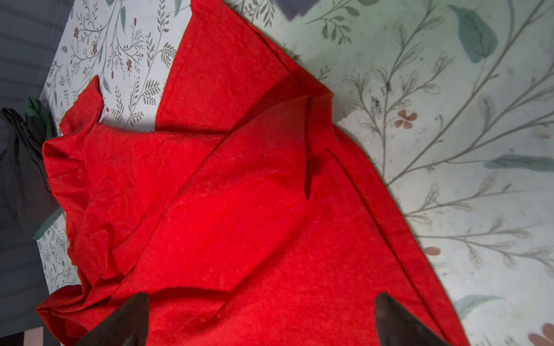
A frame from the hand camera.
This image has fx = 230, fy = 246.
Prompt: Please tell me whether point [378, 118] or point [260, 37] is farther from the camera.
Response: point [260, 37]

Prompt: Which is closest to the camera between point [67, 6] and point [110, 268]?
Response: point [110, 268]

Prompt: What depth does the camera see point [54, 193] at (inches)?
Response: 13.7

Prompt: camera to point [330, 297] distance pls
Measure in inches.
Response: 7.1

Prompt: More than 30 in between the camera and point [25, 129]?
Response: No

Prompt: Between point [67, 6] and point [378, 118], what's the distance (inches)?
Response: 22.5

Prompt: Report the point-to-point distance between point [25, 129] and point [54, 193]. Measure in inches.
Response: 6.9

